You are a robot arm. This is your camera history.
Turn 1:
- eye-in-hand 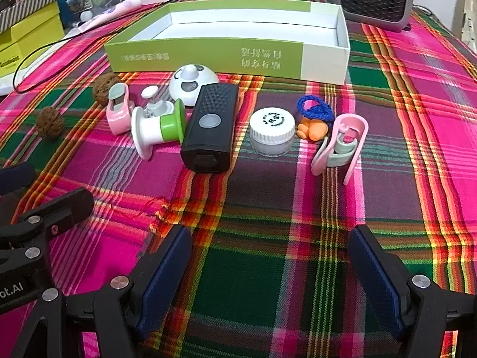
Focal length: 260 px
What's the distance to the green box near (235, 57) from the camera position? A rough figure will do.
21 centimeters
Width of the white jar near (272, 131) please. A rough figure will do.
3 centimeters
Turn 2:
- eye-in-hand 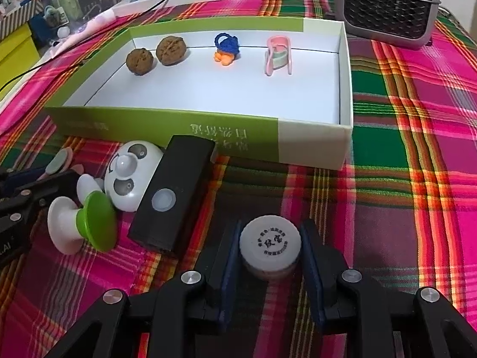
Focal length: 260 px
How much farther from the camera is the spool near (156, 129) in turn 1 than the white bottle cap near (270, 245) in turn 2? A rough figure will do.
4 centimeters
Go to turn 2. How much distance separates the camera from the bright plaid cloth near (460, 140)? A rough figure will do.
16 centimeters
